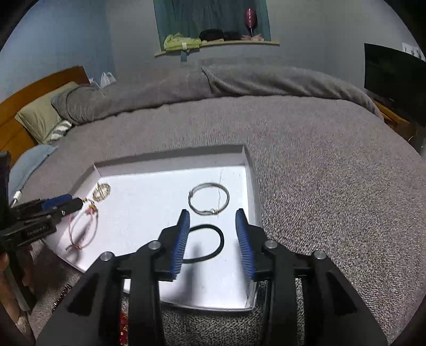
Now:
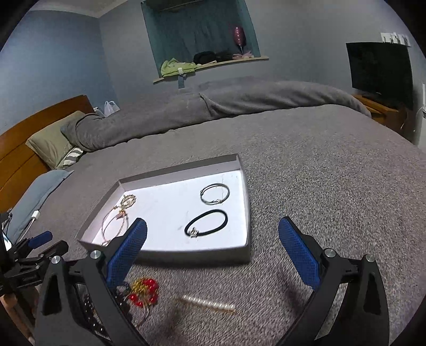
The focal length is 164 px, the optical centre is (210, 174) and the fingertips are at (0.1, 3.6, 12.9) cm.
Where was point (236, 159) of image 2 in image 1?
[242, 152]
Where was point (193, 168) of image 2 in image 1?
[184, 157]
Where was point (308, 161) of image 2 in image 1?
[331, 167]
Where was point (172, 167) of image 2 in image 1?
[160, 152]
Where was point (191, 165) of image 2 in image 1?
[183, 152]
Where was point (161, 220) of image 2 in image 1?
[136, 225]
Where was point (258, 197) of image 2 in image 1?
[268, 212]
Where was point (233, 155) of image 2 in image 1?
[239, 146]
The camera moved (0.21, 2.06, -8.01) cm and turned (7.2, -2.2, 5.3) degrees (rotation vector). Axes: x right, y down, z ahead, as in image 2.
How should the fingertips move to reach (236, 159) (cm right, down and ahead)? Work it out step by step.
Match in image 1: (242, 152)
Lens distortion: small
Without the rotation = (242, 152) rotated by (-7.2, 2.2, -5.3) degrees = (247, 169)
Parallax in x = 247 - 236 = 11 px
Pixels from centre = 247 - 210 = 37 px
Depth = (focal length · move right - pixels from centre · move ahead) / parallax = (164 · 0.21 - 37 · (-8.01)) / 11 = (34.44 - (-296.37)) / 11 = 330.81 / 11 = 30.1 cm
Right of the camera = (x - centre x) · depth / focal length = (236 - 210) · 30.1 / 164 = 4.8 cm
Down from the camera = (y - centre y) · depth / focal length = (159 - 174) · 30.1 / 164 = -2.8 cm
Offset = (right, down, depth) - fingertips = (4.8, -2.8, 30.1) - (0.1, 3.6, 12.9) = (4.7, -6.4, 17.2) cm
If I closed now, would that point be between the fingertips? no
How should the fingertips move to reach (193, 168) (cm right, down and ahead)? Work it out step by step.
Match in image 1: (184, 157)
Lens distortion: small
Without the rotation = (184, 157) rotated by (-7.2, 2.2, -5.3) degrees = (190, 180)
Parallax in y = 180 - 168 = 12 px
Pixels from centre = 180 - 174 = 6 px
Depth = (focal length · move down - pixels from centre · move ahead) / parallax = (164 · 2.06 - 6 · (-8.01)) / 12 = (337.84 - (-48.06)) / 12 = 385.9 / 12 = 32.2 cm
Right of the camera ≈ -3.5 cm
Down from the camera ≈ -1.2 cm
Offset = (right, down, depth) - fingertips = (-3.5, -1.2, 32.2) - (0.1, 3.6, 12.9) = (-3.6, -4.8, 19.3) cm
If I closed now, would that point be between the fingertips? no
